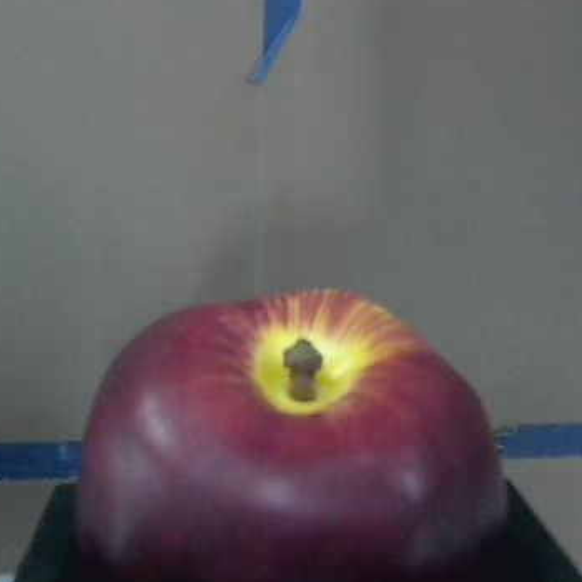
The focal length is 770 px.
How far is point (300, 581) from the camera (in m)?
0.14
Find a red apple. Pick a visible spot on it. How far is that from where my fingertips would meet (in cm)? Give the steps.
Where the fingertips would meet: pixel (278, 512), depth ~ 16.0 cm
Red apple: pixel (323, 491), depth ~ 14.7 cm
Forward = object depth - fingertip depth = 14.7 - 16.0 = -1.3 cm
Right of the fingertips ~ 0.7 cm
Down from the fingertips ~ -0.9 cm
Distance = sqrt(forward**2 + right**2 + down**2) = sqrt((-1.3)**2 + 0.7**2 + (-0.9)**2) = 1.7 cm
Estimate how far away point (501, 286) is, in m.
0.22
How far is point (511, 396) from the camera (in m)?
0.22
